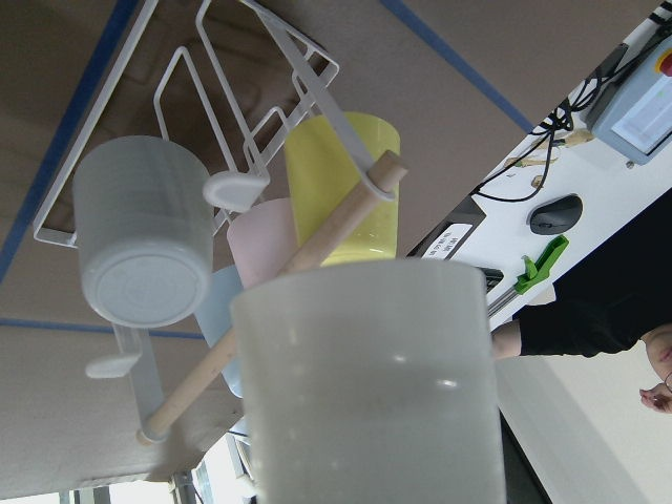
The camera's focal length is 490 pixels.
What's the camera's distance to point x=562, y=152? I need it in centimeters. 76.0 centimeters from the camera.
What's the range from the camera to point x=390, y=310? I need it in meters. Somewhere near 0.114 meters.
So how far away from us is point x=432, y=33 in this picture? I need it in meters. 0.378 meters from the camera.
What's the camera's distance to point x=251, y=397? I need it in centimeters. 12.9 centimeters.
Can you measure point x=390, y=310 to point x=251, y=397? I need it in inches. Roughly 1.8 inches in a straight line.
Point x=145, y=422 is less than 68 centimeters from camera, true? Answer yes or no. yes
